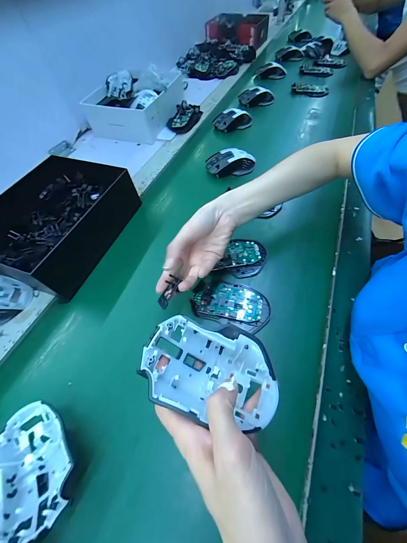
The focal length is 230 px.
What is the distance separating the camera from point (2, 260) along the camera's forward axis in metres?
0.396

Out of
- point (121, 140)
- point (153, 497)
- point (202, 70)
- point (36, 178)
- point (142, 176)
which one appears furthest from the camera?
point (202, 70)

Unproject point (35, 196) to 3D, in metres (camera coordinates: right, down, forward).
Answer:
(-0.325, -0.154, 0.451)

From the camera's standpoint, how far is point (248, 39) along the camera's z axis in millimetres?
881

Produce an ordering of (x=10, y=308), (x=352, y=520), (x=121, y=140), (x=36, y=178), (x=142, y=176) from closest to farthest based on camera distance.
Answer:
1. (x=352, y=520)
2. (x=10, y=308)
3. (x=36, y=178)
4. (x=142, y=176)
5. (x=121, y=140)

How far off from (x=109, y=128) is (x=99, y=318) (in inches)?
20.31

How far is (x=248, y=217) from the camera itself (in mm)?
312

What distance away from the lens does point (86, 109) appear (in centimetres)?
55.2

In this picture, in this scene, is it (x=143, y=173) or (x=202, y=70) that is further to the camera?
(x=202, y=70)

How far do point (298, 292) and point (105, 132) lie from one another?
2.118 feet

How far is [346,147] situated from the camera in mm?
311

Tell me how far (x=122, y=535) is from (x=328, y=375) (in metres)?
0.268

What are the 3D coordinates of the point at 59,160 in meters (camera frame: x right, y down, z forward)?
(-0.274, -0.219, 0.432)

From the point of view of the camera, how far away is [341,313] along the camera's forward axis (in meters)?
0.332

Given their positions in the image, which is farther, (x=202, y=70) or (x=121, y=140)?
(x=202, y=70)

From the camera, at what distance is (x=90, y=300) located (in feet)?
1.303

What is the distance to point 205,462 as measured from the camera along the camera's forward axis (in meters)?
0.166

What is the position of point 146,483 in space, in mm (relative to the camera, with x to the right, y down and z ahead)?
(-60, 225, 292)

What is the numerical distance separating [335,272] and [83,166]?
0.502 m

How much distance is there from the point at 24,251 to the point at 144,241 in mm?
203

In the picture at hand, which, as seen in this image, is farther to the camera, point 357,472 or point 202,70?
point 202,70

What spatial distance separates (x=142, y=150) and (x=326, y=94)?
60.1cm

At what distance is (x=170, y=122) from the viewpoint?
610mm
